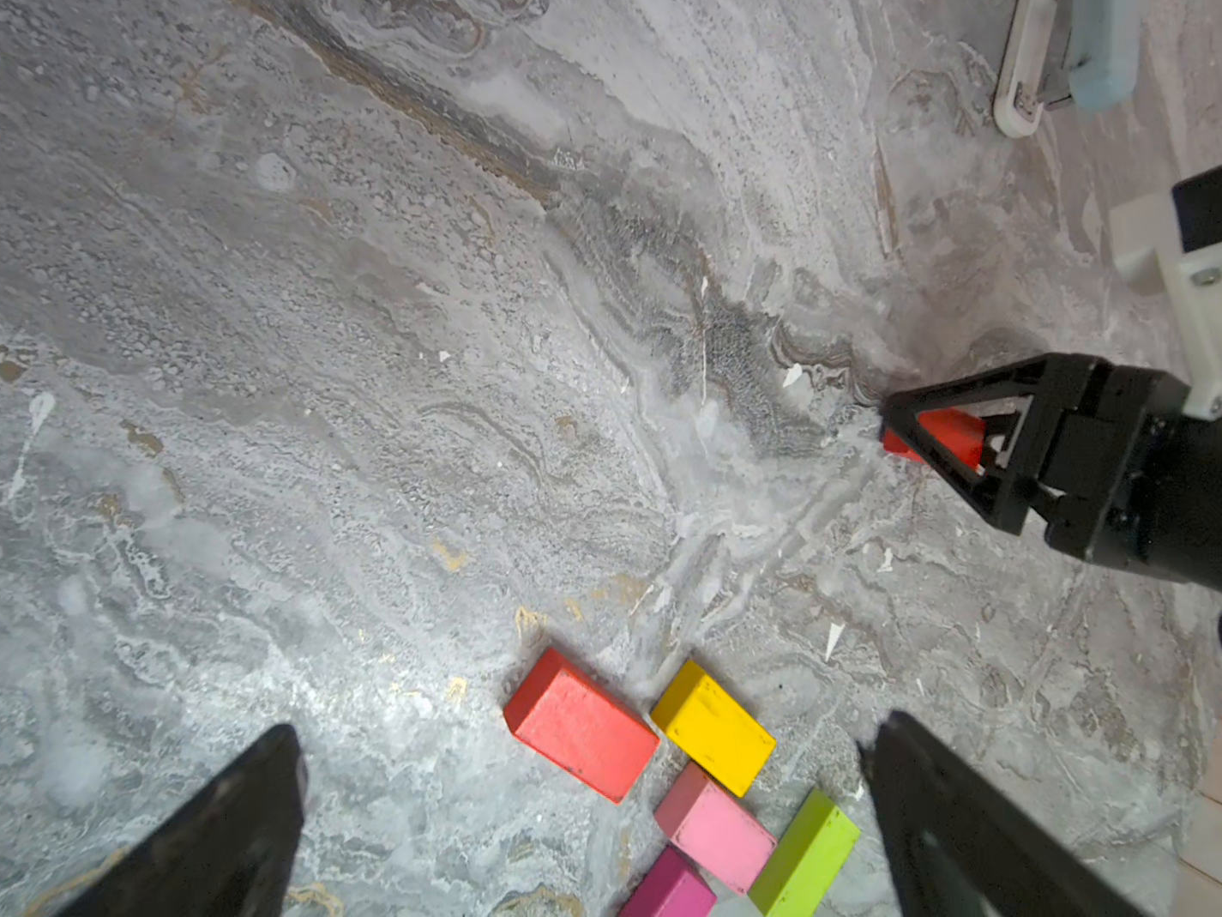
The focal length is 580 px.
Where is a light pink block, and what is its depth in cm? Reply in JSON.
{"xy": [716, 833], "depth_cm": 25.6}
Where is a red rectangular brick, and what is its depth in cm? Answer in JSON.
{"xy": [567, 718], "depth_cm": 21.7}
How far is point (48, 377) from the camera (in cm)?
15.4
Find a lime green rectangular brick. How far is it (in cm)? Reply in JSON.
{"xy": [813, 850], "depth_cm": 28.4}
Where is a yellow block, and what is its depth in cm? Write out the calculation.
Location: (699, 714)
Opposite edges: (689, 756), (737, 703)
Span in the image = √((737 - 689)² + (756 - 703)²) = 72 px
Real span ≈ 2.9 cm
Distance = focal length · real span / span in the image = 580 · 2.9 / 72 = 23.4 cm
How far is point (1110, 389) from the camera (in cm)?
19.8
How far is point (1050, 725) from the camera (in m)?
0.396
